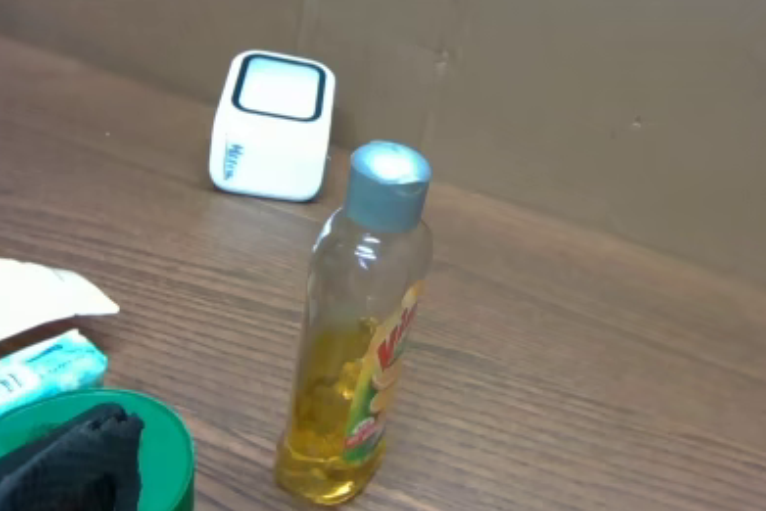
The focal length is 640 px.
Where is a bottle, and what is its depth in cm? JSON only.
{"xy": [373, 245], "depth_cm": 23.9}
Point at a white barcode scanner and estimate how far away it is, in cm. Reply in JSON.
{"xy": [273, 118], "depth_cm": 51.2}
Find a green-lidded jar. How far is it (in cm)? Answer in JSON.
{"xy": [169, 463], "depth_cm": 19.2}
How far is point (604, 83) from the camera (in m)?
0.585
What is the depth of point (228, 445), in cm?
30.3
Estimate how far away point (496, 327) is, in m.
0.443
